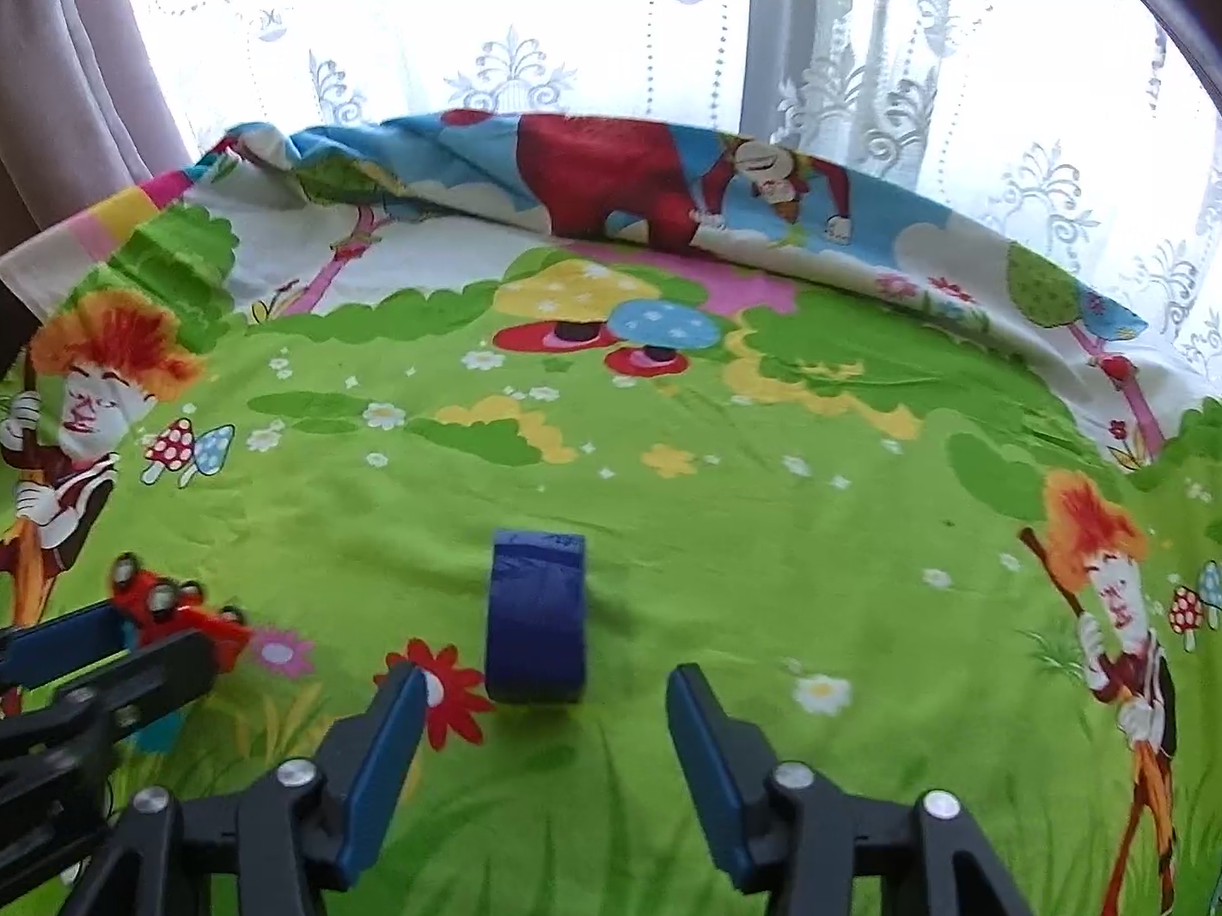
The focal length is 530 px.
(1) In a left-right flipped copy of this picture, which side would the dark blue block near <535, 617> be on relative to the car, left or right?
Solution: left
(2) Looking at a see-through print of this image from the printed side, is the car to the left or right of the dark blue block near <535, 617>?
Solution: left
